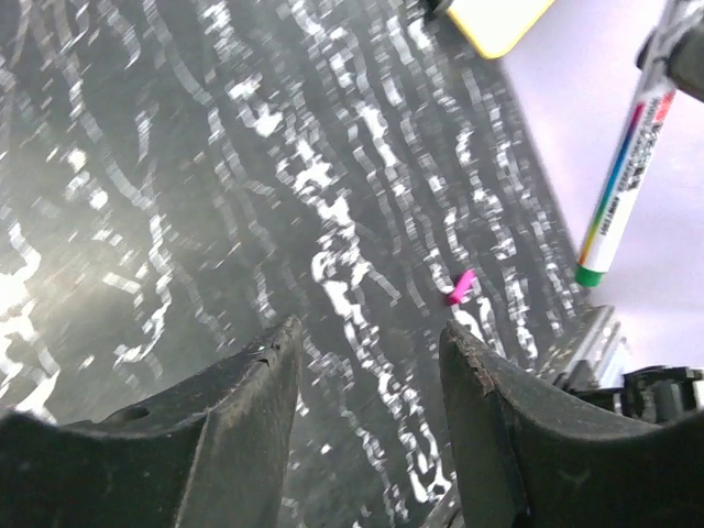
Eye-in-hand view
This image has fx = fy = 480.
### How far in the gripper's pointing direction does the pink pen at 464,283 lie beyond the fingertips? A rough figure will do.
About 8 in.

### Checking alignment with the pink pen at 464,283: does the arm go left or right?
Right, that's it.

